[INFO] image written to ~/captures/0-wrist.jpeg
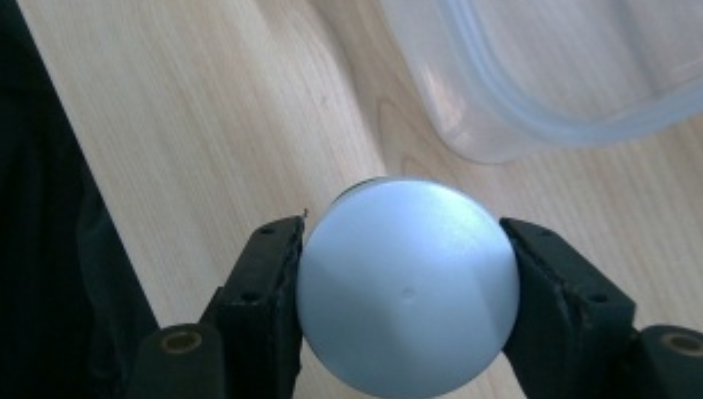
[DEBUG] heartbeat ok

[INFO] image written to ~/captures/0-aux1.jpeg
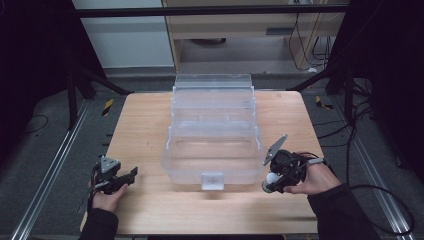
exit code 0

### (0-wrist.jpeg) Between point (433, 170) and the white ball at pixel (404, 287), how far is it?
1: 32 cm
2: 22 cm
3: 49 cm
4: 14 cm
4

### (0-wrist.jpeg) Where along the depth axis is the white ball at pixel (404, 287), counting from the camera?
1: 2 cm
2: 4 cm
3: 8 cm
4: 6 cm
3

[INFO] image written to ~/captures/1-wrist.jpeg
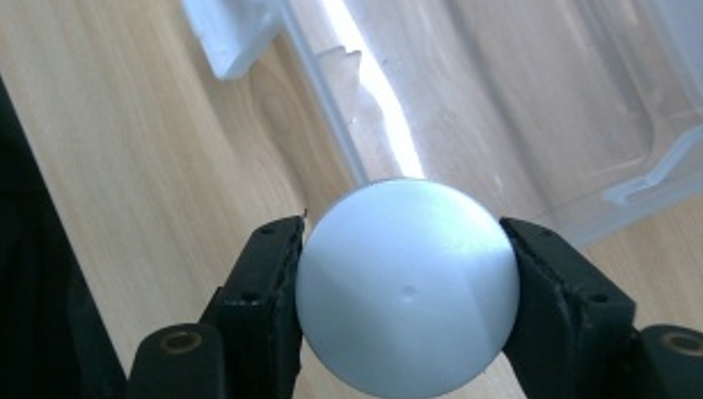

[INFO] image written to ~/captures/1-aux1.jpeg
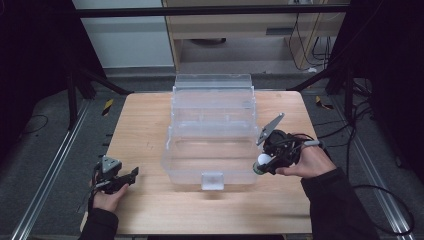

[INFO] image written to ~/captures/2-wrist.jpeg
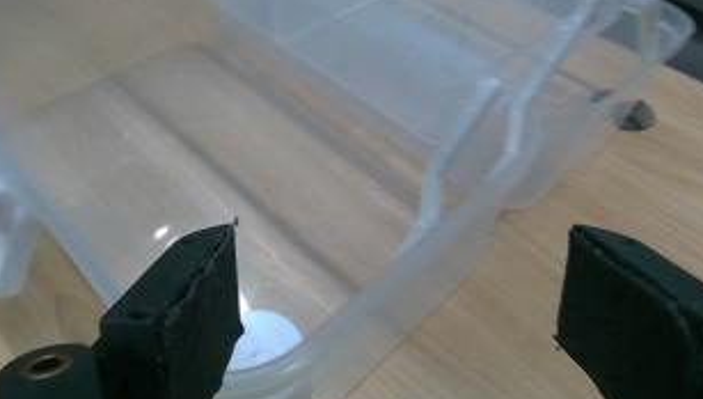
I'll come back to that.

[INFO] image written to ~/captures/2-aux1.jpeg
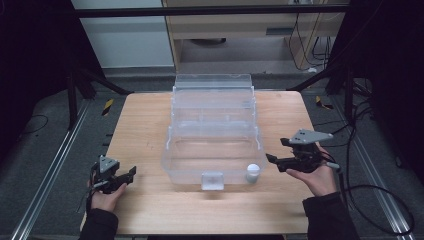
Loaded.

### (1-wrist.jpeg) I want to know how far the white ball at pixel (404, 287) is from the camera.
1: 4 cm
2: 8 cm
2

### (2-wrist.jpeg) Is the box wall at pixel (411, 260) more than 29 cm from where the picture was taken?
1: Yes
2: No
2

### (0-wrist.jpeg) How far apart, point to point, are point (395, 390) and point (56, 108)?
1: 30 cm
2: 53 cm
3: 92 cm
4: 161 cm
1

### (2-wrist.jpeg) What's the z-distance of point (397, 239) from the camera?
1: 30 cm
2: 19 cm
1

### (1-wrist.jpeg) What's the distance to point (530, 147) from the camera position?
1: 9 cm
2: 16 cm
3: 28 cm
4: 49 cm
3

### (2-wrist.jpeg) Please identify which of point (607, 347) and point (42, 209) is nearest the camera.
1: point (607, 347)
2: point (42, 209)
1

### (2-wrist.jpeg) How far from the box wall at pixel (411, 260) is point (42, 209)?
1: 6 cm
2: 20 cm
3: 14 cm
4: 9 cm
3

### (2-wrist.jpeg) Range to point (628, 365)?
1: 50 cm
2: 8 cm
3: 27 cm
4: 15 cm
2

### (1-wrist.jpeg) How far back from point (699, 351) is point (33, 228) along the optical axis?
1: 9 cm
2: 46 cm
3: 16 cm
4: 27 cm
4

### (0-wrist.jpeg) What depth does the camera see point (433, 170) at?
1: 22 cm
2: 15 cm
1

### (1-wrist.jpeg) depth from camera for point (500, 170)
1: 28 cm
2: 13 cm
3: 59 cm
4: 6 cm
1

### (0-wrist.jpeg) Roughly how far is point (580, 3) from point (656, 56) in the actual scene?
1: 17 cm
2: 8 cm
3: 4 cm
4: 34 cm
3

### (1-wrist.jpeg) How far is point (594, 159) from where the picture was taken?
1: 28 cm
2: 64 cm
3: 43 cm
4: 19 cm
1

